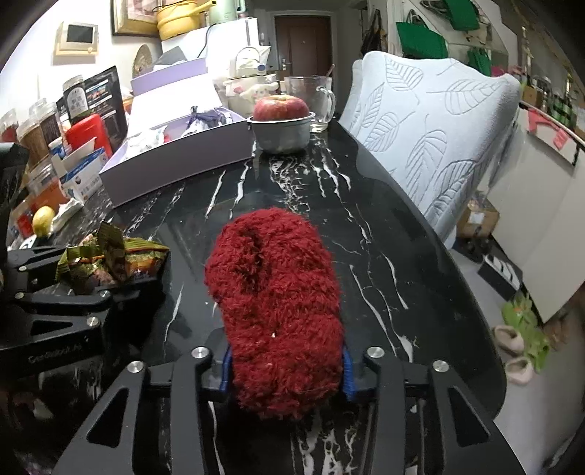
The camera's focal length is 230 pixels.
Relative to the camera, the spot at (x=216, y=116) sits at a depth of 37.9 cm.
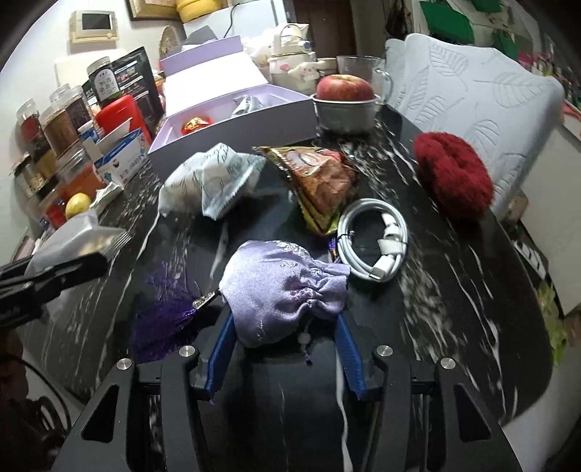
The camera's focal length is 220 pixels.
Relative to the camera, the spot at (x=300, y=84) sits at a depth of 38.0 cm.
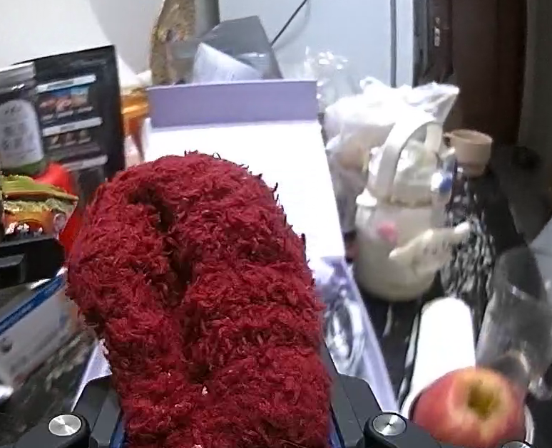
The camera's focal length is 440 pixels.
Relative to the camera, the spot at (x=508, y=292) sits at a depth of 30.2 cm.
